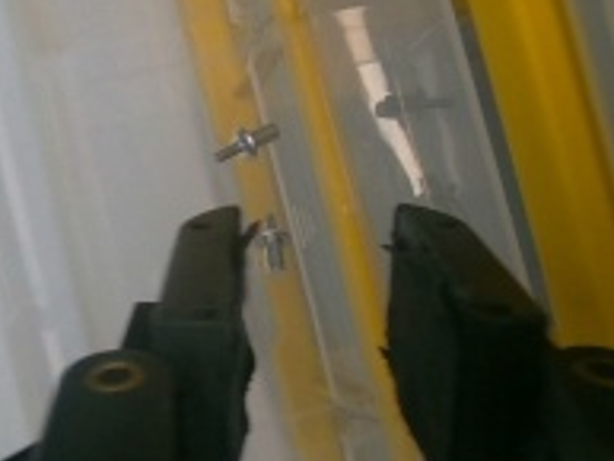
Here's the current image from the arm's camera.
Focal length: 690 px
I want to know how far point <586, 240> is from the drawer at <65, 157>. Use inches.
About 9.2 inches

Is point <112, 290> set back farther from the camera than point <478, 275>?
Yes

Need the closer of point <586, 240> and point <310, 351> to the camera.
Point <586, 240>

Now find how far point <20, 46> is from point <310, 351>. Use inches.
About 6.9 inches

